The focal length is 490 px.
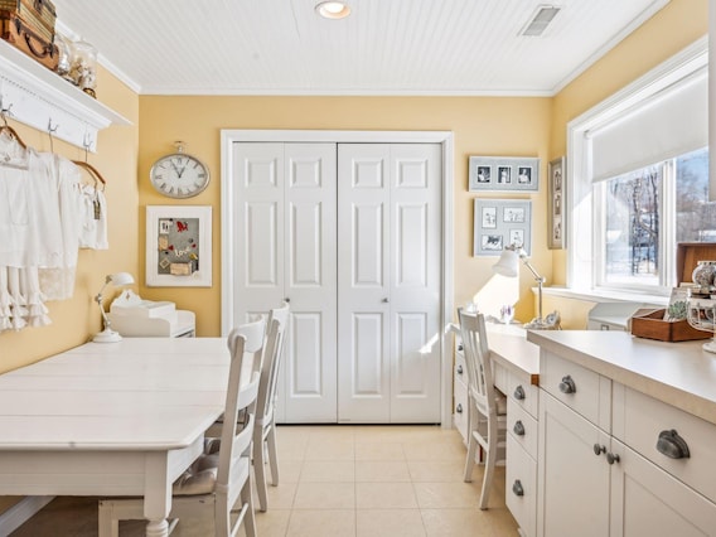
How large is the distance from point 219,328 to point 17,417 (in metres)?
2.08

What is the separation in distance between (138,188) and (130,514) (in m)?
2.55

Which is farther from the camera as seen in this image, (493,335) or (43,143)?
(493,335)

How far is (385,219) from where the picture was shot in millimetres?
3543

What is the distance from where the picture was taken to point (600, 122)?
9.89ft

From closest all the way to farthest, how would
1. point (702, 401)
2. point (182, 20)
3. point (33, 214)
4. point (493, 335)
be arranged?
point (702, 401)
point (33, 214)
point (182, 20)
point (493, 335)

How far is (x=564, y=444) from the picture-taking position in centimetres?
162

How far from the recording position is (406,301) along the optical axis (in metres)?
3.57

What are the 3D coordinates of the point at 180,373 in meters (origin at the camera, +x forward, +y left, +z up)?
(1.97, 0.73, -0.43)

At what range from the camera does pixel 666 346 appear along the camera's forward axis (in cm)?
150

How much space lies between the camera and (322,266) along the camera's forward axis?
354cm

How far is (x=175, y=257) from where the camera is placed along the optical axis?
345cm

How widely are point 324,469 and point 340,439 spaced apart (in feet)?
1.63

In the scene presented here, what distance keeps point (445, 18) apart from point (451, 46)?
0.34 m

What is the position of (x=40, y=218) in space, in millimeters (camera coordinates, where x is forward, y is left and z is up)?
(2079, 1392, 218)

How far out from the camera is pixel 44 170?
215cm

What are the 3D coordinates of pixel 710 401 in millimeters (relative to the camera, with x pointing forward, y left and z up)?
(917, -647, -245)

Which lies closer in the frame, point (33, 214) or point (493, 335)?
point (33, 214)

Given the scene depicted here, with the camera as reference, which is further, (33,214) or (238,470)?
(33,214)

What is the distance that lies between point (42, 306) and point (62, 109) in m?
1.01

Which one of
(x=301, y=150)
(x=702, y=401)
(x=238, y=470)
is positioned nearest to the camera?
(x=702, y=401)

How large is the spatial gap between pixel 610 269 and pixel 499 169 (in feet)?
3.35

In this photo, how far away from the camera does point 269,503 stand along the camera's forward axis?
241 centimetres
